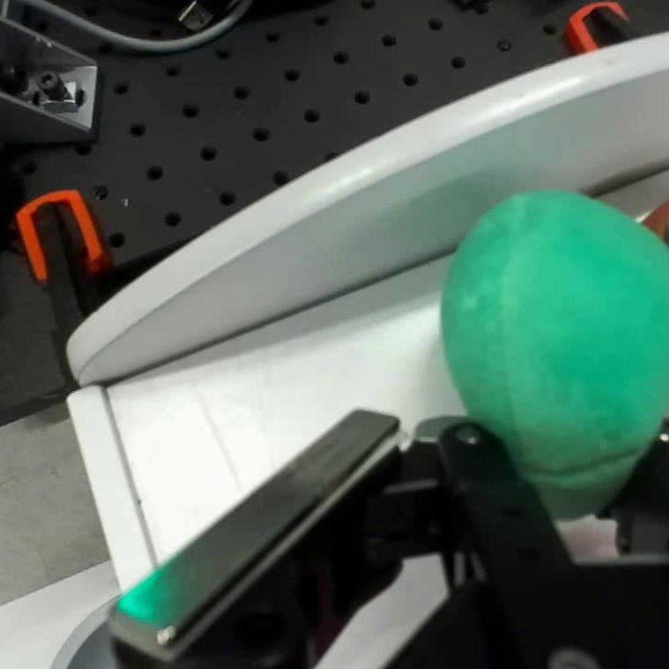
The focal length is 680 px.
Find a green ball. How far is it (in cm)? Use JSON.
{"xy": [568, 305], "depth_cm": 12.7}
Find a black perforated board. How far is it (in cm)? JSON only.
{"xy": [229, 114], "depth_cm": 31.9}
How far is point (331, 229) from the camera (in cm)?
15.7
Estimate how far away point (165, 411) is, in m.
0.177
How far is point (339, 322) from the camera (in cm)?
18.6
